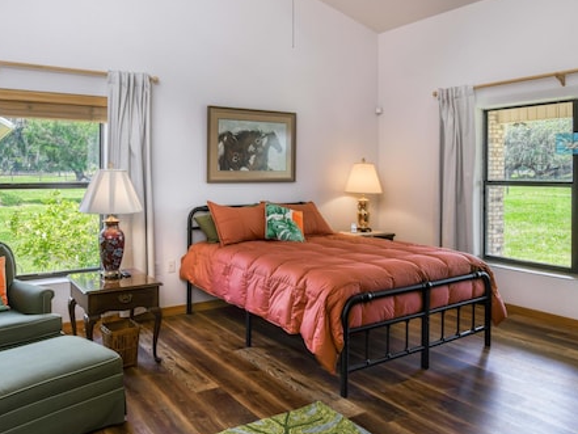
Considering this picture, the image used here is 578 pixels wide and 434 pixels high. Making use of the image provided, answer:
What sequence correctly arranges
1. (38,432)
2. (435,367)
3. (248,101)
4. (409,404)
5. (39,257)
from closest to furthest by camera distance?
(38,432), (409,404), (435,367), (39,257), (248,101)

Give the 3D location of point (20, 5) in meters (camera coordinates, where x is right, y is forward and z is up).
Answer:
(-2.08, 3.62, 1.64)

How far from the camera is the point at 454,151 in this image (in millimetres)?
4983

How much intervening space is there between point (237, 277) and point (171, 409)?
3.88 feet

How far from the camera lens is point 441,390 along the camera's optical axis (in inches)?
120

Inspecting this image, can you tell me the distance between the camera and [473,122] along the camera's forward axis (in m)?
4.90

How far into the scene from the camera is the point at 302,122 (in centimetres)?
532

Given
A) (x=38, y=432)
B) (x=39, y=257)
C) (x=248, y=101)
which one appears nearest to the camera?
(x=38, y=432)

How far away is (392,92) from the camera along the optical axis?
5784mm

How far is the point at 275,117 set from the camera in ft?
16.6

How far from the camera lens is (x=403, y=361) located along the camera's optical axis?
352 centimetres

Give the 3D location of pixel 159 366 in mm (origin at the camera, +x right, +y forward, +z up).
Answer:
(-883, 3309, -1011)

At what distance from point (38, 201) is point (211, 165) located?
5.13 feet

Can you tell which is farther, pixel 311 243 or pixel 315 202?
pixel 315 202

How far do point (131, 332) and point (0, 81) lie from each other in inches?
85.7

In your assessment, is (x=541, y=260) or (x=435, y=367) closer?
(x=435, y=367)

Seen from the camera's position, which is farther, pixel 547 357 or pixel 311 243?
pixel 311 243

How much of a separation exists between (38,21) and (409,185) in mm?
4045

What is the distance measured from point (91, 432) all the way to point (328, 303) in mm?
1399

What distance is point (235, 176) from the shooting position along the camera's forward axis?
15.9 ft

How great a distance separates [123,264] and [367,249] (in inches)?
80.6

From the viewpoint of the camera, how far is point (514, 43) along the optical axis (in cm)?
460

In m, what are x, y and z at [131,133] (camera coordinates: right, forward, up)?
(-1.35, 4.10, 0.72)
